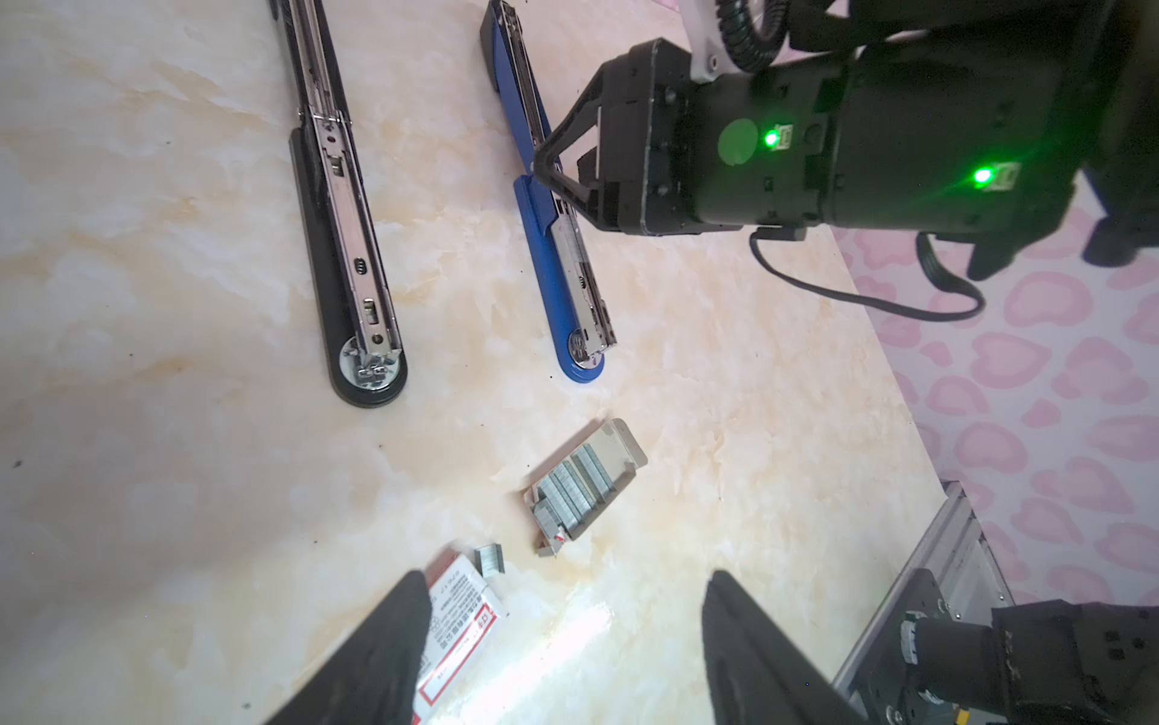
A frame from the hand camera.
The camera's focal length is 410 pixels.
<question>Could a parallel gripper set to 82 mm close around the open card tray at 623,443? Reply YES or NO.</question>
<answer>YES</answer>
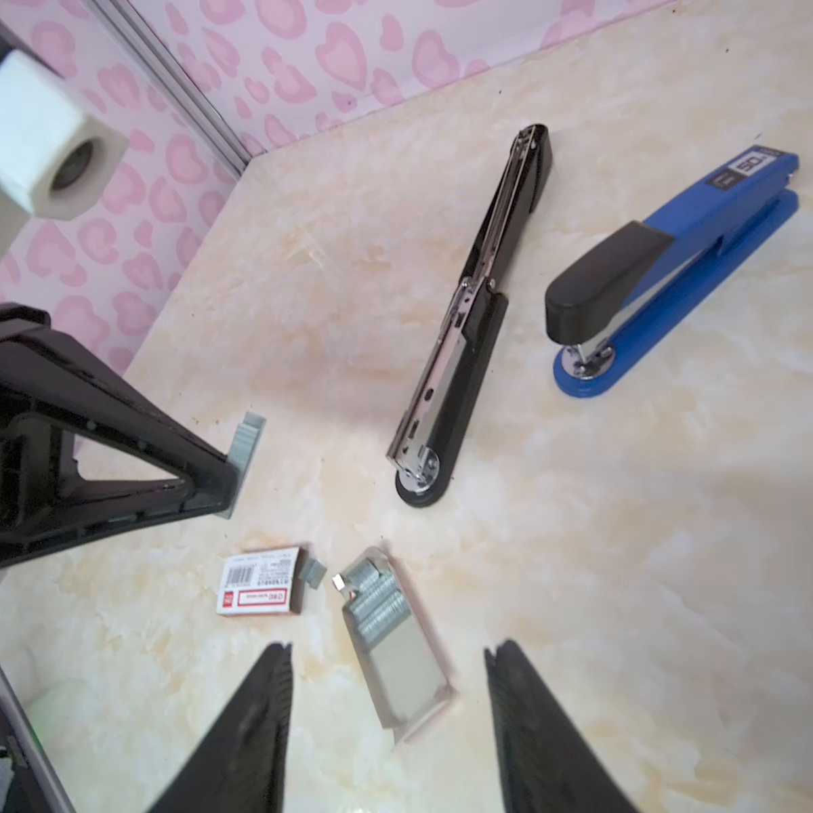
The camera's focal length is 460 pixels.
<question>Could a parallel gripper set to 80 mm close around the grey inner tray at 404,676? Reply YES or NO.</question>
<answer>YES</answer>
